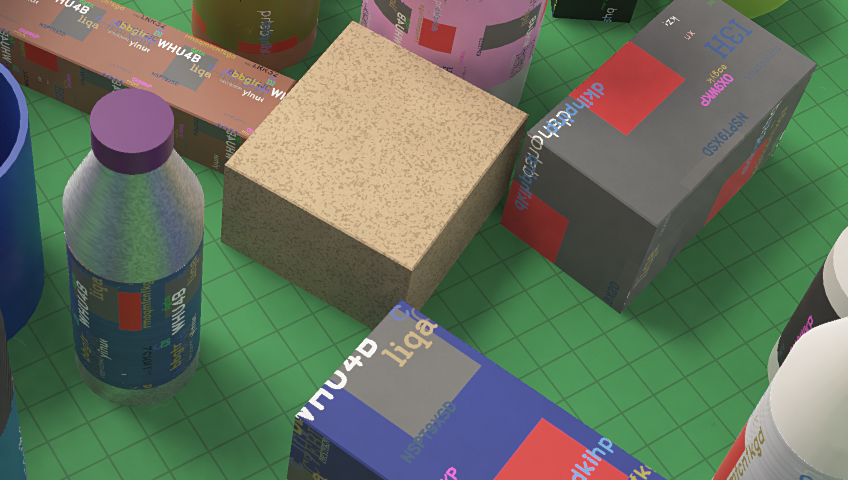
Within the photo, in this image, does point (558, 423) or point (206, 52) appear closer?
point (558, 423)

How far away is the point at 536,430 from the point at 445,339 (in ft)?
0.18

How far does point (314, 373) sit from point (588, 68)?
0.24 m

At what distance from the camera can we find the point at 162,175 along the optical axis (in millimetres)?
600

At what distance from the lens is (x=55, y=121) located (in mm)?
788

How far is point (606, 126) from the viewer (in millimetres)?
737

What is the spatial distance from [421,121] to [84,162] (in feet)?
0.60

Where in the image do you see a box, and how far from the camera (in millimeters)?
(370,176), 717 millimeters

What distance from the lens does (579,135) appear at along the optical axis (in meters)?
0.73

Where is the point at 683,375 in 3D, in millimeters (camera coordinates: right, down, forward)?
(120, 63, 752)

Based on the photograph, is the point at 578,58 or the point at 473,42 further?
the point at 578,58

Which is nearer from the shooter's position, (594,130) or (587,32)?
(594,130)

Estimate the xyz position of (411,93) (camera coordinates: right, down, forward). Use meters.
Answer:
(-0.006, -0.067, 0.748)

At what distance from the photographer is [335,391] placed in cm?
64.6

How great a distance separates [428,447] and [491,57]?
0.21 m

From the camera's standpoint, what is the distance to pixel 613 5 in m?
0.86

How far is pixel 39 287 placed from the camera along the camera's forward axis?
2.371ft

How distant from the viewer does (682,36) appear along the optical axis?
2.544 feet
